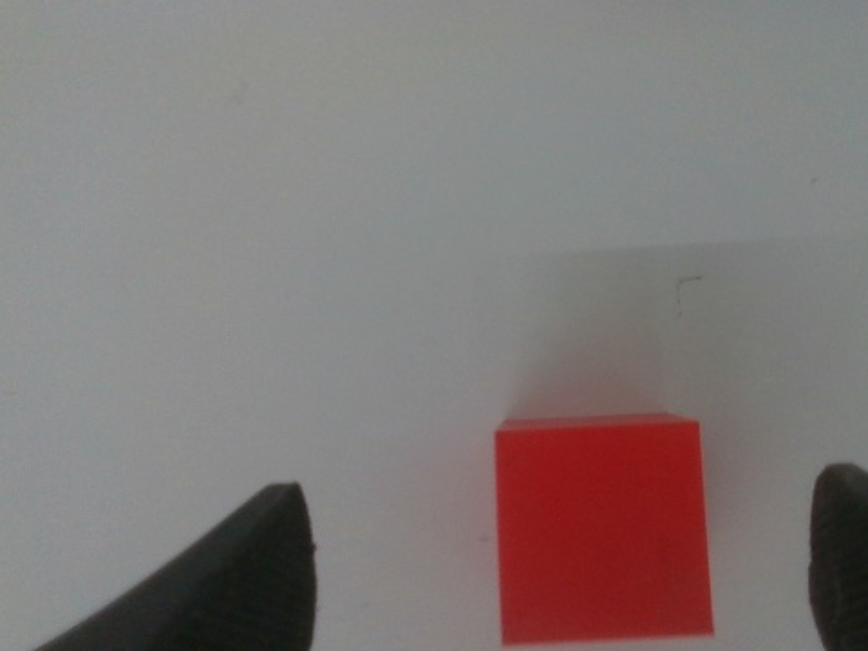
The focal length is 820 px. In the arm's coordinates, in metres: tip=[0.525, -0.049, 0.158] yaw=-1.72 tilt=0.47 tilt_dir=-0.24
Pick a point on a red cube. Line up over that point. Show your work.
Red cube: at (601, 530)
Spot straight below the gripper: (549, 491)
Error right in the image ≈ 0.012 m
Error up in the image ≈ -0.009 m
Image right, in the arm's axes = (cos(yaw), sin(yaw)) = (cos(-1.72), sin(-1.72)) = (-0.149, -0.989)
Image up, in the arm's axes = (-sin(yaw), cos(yaw)) = (0.989, -0.149)
Move = error right · image right + error up · image up = 0.012 · (-0.149, -0.989) + (-0.009) · (0.989, -0.149) = (-0.011, -0.011) m
Goal = tip + move = (0.525, -0.049) + (-0.011, -0.011) = (0.514, -0.060) m
Length of the move = √((-0.011)² + (-0.011)²) = 0.016 m
Lined up before moving (within 0.02 m)? 0.016 < 0.02, so yes
